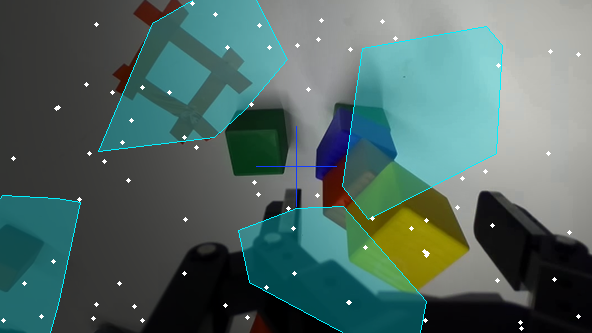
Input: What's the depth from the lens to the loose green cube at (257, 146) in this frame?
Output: 35.5 cm
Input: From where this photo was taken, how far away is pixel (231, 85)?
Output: 37.9 cm
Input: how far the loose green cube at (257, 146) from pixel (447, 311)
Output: 28.4 cm
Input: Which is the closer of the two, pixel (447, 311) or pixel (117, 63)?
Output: Pixel (447, 311)
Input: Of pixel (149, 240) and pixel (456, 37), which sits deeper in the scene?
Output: Pixel (149, 240)
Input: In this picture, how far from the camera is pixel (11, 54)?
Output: 37.9 cm
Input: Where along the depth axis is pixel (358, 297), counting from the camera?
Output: 8.7 cm
